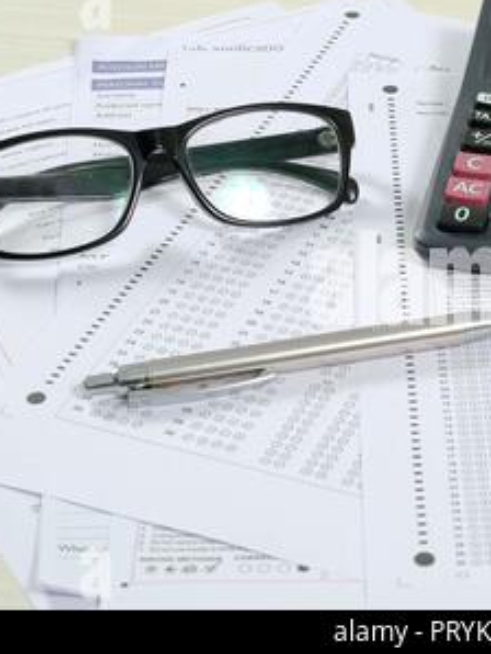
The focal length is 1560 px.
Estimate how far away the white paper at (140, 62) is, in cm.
82.6
